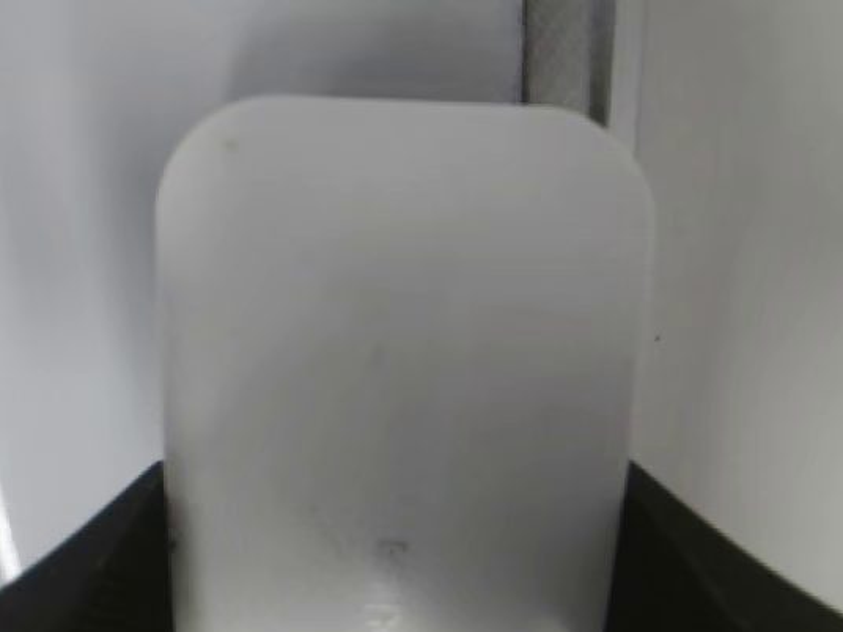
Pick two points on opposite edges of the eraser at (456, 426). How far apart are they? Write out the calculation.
Physical size: about 6.2 cm
Opposite edges: (165, 426), (628, 426)
Apparent size = 628 - 165 = 463 px
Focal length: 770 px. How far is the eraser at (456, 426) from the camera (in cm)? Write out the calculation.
Depth = focal length * physical size / apparent size = 770 * 6.2 / 463 = 10.3 cm
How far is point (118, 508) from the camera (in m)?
0.098
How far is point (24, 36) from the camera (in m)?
0.136
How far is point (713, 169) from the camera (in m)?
0.141
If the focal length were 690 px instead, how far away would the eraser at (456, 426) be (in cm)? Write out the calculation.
Depth = focal length * physical size / apparent size = 690 * 6.2 / 463 = 9.2 cm
